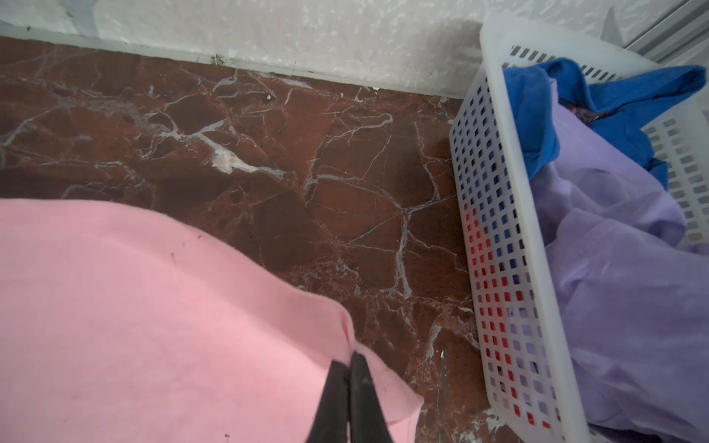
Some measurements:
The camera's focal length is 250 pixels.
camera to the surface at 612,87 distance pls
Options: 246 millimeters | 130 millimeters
246 millimeters
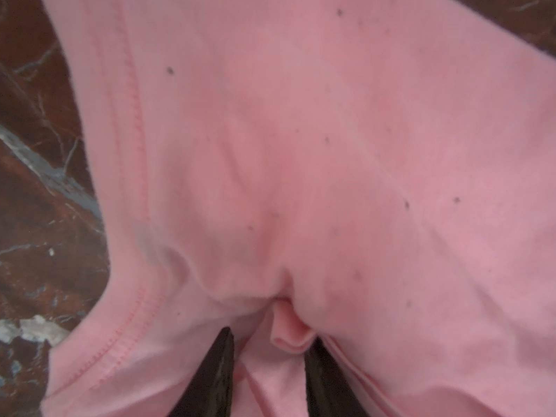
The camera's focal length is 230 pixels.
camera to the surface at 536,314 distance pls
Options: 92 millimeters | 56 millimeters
92 millimeters
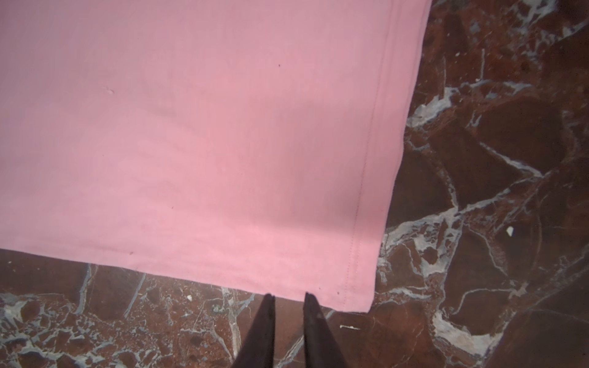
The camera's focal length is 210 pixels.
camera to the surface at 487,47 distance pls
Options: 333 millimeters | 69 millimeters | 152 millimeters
152 millimeters
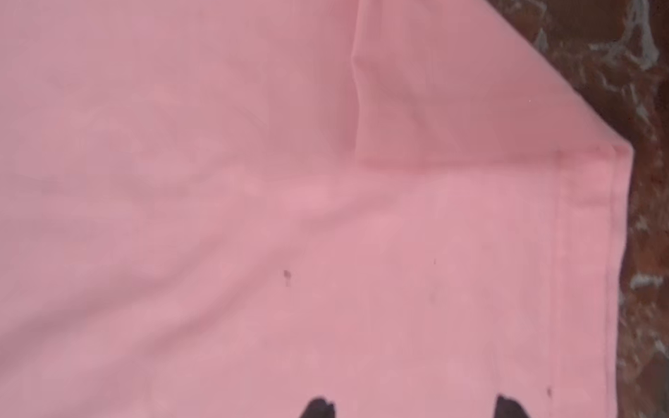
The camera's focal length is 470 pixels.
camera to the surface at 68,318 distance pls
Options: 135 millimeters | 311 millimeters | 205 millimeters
205 millimeters
